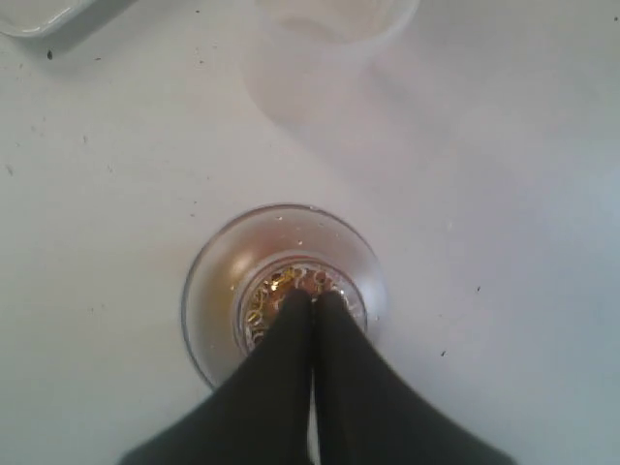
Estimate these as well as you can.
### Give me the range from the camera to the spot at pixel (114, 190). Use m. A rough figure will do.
0.33

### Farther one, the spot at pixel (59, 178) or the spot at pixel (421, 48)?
spot at pixel (421, 48)

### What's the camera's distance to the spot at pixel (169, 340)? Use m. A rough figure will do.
0.32

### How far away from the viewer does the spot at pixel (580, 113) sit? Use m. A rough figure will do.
0.39

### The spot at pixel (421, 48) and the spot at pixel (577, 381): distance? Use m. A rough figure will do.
0.28

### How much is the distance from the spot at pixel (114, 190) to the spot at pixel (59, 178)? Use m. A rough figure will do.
0.04

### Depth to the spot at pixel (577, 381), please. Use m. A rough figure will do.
0.36

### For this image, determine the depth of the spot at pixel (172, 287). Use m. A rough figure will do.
0.33

